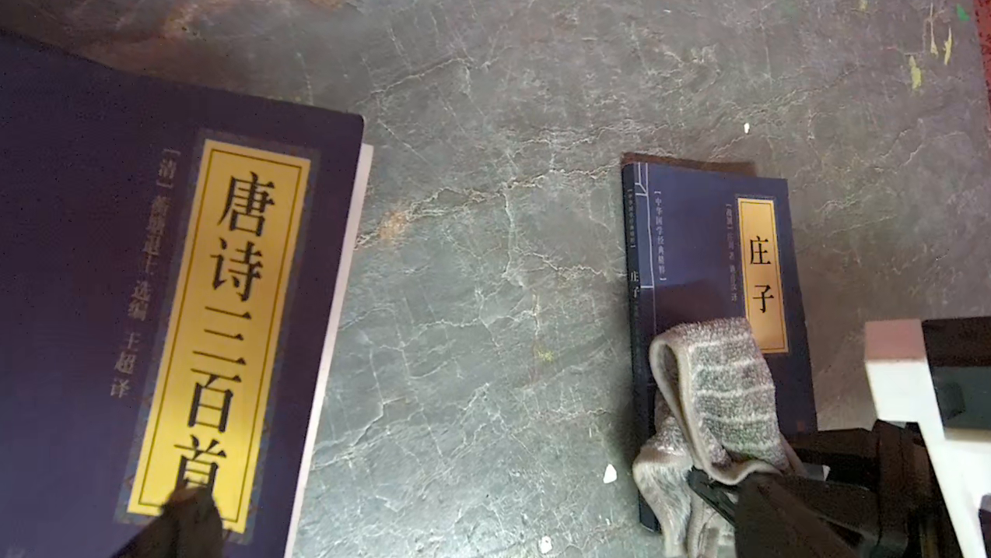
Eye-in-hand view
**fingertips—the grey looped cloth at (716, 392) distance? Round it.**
21 cm

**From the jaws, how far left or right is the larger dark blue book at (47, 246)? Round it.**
11 cm to the left

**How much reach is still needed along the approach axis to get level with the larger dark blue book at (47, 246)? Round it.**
5 cm

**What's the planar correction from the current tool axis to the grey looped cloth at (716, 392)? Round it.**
12 cm to the right and 11 cm down

